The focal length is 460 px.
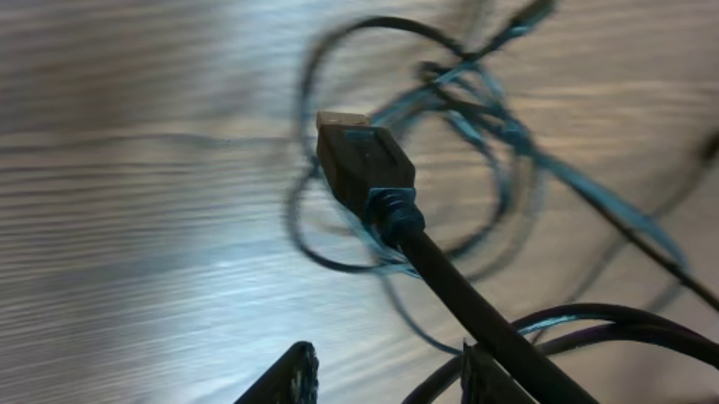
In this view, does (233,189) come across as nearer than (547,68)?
Yes

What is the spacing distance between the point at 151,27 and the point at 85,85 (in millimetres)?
41

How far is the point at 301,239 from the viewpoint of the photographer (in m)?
0.28

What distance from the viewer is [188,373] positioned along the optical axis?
29.1 cm

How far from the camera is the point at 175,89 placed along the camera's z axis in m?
0.23

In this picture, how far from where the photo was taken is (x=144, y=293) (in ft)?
0.87

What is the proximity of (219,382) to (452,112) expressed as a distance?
0.23 meters

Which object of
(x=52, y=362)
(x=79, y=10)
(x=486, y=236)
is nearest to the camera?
(x=79, y=10)

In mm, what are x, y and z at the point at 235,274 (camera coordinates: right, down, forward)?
(-73, 43, 276)

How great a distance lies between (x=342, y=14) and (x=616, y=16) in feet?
0.60

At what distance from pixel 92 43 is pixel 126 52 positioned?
0.045ft

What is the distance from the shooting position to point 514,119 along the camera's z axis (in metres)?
0.29

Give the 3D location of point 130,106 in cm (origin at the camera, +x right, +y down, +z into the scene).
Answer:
(-11.1, -4.6, 23.1)

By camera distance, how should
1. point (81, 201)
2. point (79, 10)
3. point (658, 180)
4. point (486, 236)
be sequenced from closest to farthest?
point (79, 10)
point (81, 201)
point (486, 236)
point (658, 180)

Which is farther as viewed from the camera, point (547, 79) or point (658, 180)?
point (658, 180)

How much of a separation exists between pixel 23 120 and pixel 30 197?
0.04m

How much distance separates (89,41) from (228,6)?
6.4 centimetres

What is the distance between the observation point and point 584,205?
0.33 metres

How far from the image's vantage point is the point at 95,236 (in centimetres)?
24.8

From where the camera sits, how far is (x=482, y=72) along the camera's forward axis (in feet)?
0.90

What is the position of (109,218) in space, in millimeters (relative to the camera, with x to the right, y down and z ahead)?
(-129, 8, 246)

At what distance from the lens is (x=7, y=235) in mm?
236
